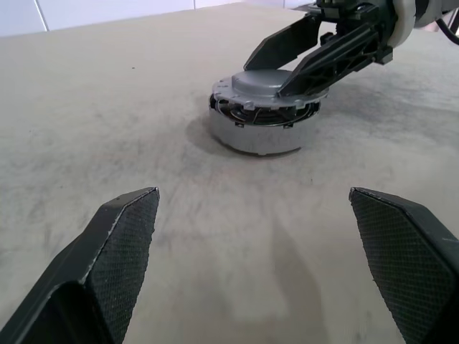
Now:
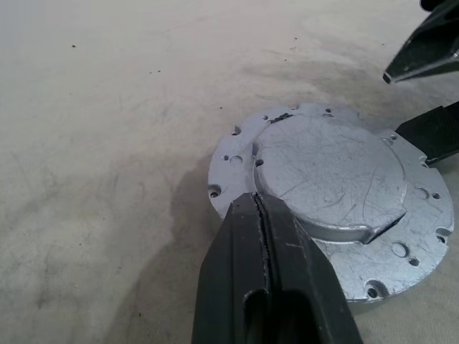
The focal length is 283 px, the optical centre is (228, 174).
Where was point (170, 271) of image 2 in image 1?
[209, 142]
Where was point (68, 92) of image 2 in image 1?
[143, 88]
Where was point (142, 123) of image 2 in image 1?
[187, 98]
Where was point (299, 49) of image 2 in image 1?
hidden
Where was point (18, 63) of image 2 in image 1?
[111, 78]
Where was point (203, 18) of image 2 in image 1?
[216, 56]
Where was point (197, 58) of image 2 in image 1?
[214, 73]
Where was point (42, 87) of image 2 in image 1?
[128, 87]
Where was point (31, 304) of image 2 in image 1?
[146, 151]
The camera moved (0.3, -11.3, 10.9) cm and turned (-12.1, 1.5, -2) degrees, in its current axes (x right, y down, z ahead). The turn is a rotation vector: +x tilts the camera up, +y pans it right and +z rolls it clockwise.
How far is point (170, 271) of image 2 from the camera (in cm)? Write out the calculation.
Same point in image 1: (209, 142)
Lens distortion: small
With the camera's turn undone = (209, 142) rotated by (12.1, -1.5, 2) degrees = (203, 78)
Shift in y = 78 - 271 = -193 px
Pixels from centre = 78 - 174 = -96 px
Depth = (focal length * move down - pixels from centre * move ahead) / shift = (283 * (-11.3) - (-96) * 10.9) / (-193) = (-3197.9 - (-1046.4)) / (-193) = -2151.5 / (-193) = 11.1 cm
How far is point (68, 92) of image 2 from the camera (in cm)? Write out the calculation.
Same point in image 1: (143, 88)
Lens distortion: small
With the camera's turn undone = (143, 88) rotated by (12.1, -1.5, 2) degrees = (131, 12)
Shift in y = 12 - 92 = -80 px
Pixels from centre = 12 - 174 = -162 px
Depth = (focal length * move down - pixels from centre * move ahead) / shift = (283 * (-11.3) - (-162) * 10.9) / (-80) = (-3197.9 - (-1765.8)) / (-80) = -1432.1 / (-80) = 17.9 cm
